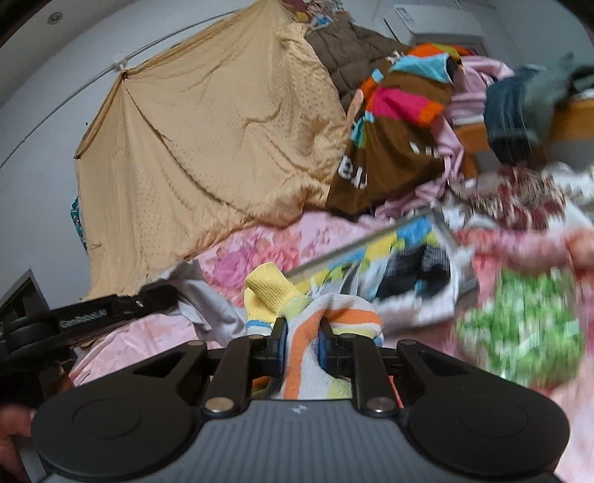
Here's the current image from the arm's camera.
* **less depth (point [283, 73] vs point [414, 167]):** Point [414, 167]
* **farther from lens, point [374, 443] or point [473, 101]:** Point [473, 101]
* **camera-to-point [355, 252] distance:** 54.2cm
